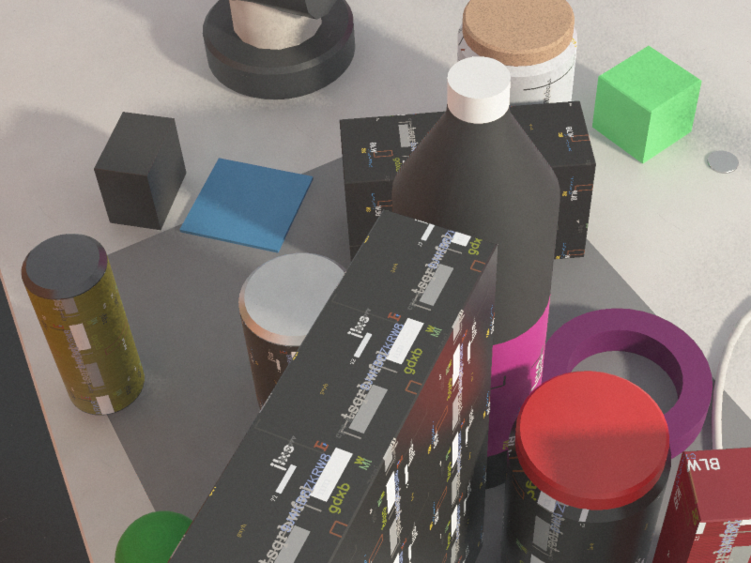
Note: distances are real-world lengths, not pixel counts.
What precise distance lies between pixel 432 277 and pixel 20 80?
651mm

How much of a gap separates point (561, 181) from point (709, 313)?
0.14 m

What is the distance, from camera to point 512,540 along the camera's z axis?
725mm

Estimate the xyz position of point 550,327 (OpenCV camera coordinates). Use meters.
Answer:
(0.124, 0.033, 0.893)

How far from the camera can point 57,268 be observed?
0.77m

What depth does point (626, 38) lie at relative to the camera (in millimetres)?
1091

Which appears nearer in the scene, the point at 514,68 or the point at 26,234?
the point at 514,68

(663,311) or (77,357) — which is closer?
(77,357)

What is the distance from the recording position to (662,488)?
0.67 m

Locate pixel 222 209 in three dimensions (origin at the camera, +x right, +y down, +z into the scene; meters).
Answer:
(-0.119, -0.056, 0.976)

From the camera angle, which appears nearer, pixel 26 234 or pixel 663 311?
pixel 663 311

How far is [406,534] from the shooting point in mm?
576

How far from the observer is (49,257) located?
77.6cm

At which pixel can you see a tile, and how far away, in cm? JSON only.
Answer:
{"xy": [247, 205], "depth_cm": 97.8}

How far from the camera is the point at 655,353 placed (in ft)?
2.83

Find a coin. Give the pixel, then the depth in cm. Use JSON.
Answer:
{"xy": [723, 161], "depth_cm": 98.9}

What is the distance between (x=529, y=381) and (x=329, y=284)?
0.455 ft

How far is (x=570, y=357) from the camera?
0.85m

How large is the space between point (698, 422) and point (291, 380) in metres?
0.38
